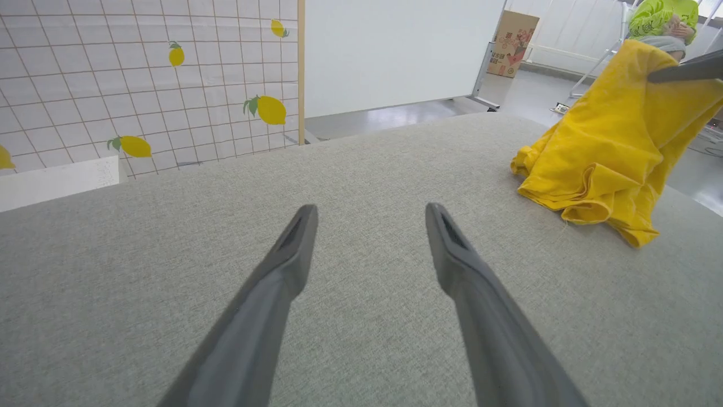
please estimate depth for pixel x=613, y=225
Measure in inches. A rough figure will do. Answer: 11 inches or so.
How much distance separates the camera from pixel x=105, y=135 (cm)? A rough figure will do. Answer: The depth is 60 centimeters.
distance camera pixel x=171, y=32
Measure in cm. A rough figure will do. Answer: The camera is 56 centimeters from pixel x=171, y=32.
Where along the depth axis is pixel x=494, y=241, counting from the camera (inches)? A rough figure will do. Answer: Estimated at 9 inches.
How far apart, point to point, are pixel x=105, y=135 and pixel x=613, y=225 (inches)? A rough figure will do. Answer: 36 inches
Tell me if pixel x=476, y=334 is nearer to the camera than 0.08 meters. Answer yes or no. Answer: Yes
